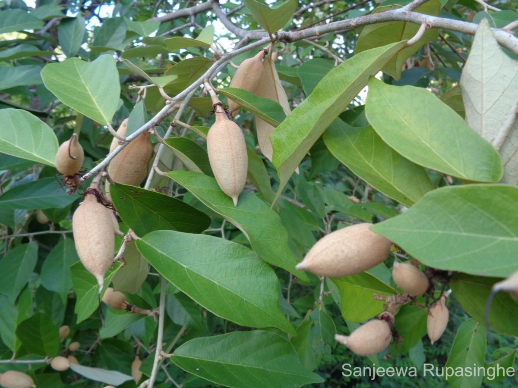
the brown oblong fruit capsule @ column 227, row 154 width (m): 0.020
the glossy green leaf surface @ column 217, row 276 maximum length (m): 0.088
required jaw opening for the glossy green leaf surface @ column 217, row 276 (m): 0.035
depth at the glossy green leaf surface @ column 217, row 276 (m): 0.275
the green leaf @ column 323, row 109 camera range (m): 0.247
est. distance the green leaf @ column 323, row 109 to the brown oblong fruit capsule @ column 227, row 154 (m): 0.059
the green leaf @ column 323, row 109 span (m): 0.092
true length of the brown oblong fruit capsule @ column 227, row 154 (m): 0.052
